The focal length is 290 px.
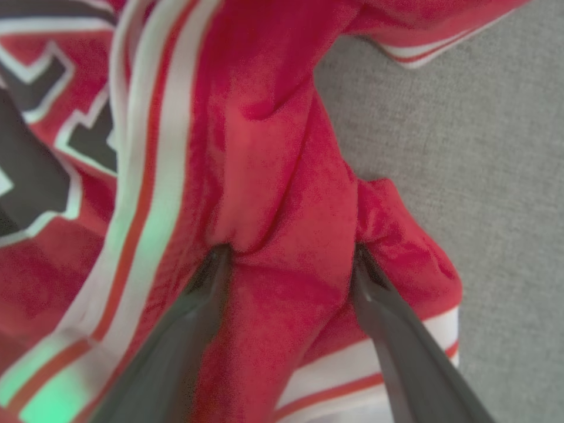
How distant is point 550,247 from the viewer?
0.353 feet

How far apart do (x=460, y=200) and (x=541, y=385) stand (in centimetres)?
8.4

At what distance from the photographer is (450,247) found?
0.107 m

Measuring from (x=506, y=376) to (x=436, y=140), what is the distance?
98 millimetres

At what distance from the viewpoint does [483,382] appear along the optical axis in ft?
0.355

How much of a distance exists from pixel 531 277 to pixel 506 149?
0.170 feet

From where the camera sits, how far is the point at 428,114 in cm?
10.7

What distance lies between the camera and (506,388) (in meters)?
0.108

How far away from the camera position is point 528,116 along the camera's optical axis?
10.8 centimetres

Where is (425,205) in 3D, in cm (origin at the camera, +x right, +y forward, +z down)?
(5.4, 10.7, -0.2)

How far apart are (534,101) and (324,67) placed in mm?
87

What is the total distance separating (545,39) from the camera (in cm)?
10.9

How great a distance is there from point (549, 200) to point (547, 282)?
0.033m

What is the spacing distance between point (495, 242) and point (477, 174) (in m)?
0.028

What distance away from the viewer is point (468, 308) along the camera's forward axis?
0.351 feet

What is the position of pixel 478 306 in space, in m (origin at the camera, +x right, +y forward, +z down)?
(0.076, 0.107, 0.037)

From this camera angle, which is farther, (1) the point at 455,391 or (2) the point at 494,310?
(2) the point at 494,310

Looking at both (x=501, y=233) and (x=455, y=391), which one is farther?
(x=501, y=233)

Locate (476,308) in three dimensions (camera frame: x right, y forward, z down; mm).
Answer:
(75, 107, 38)

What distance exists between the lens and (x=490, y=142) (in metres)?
0.107
